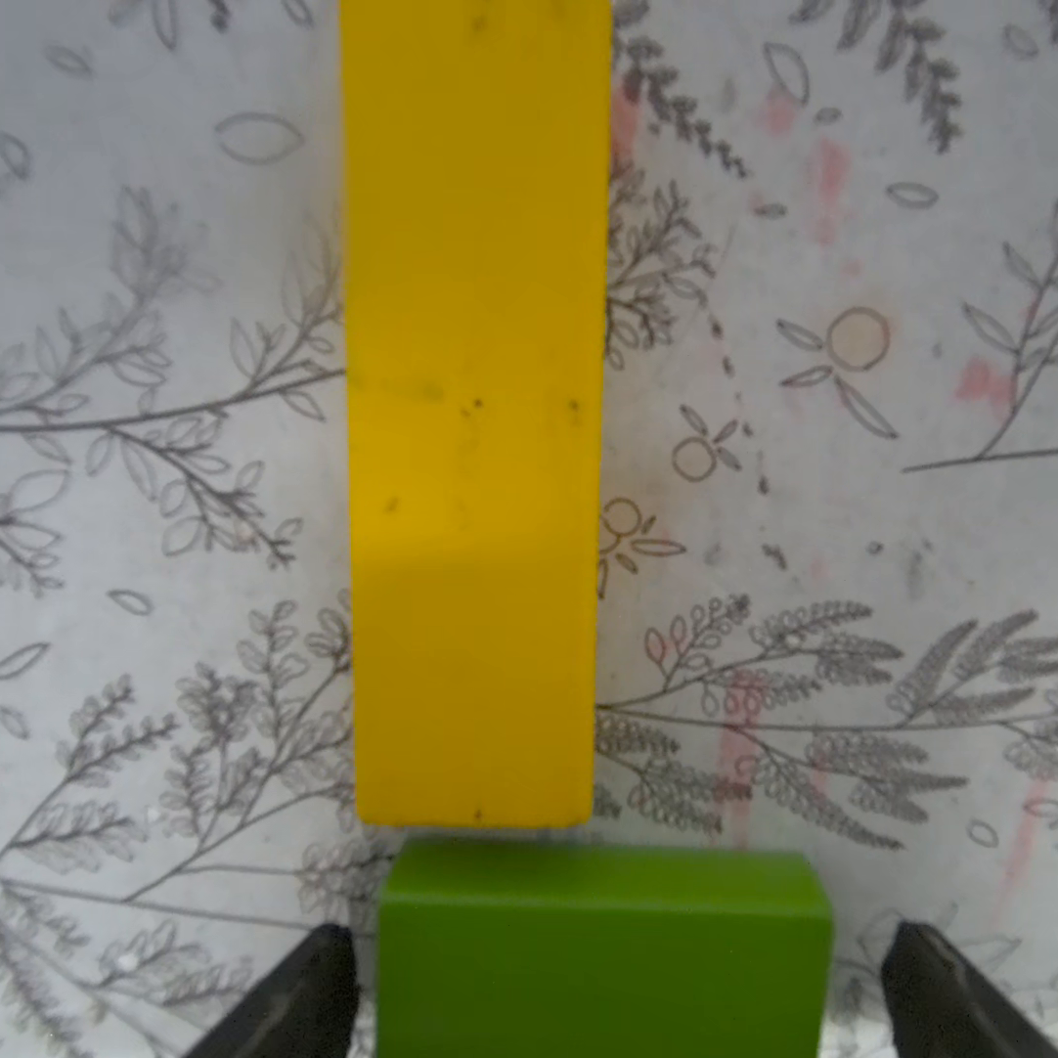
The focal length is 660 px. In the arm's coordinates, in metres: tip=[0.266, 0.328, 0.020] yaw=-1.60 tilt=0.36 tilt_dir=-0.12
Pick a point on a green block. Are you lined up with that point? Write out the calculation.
Green block: at (582, 975)
Where the gripper would land: (625, 962)
Offset right in the image ≈ -0.006 m
Offset up in the image ≈ 0.005 m
Image right, in the arm's axes = (cos(yaw), sin(yaw)) = (cos(-1.60), sin(-1.60)) = (-0.029, -1.000)
Image up, in the arm's axes = (-sin(yaw), cos(yaw)) = (1.000, -0.029)
Move = offset right × image right + offset up × image up = -0.006 × (-0.029, -1.000) + 0.005 × (1.000, -0.029) = (0.005, 0.006) m
Goal = tip + move = (0.266, 0.328) + (0.005, 0.006) = (0.271, 0.334) m
Distance to move = √(0.005² + 0.006²) = 0.008 m
Lined up (within 0.02 m)? 0.008 < 0.02, so yes
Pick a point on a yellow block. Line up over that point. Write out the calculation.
Yellow block: at (477, 83)
Where the gripper would land: (625, 962)
Offset right in the image ≈ -0.017 m
Offset up in the image ≈ 0.103 m
Image right, in the arm's axes = (cos(yaw), sin(yaw)) = (cos(-1.60), sin(-1.60)) = (-0.029, -1.000)
Image up, in the arm's axes = (-sin(yaw), cos(yaw)) = (1.000, -0.029)
Move = offset right × image right + offset up × image up = -0.017 × (-0.029, -1.000) + 0.103 × (1.000, -0.029) = (0.103, 0.014) m
Goal = tip + move = (0.266, 0.328) + (0.103, 0.014) = (0.369, 0.342) m
Distance to move = √(0.103² + 0.014²) = 0.104 m
Already lined up (within 0.02 m)? 0.104 ≥ 0.02, so no
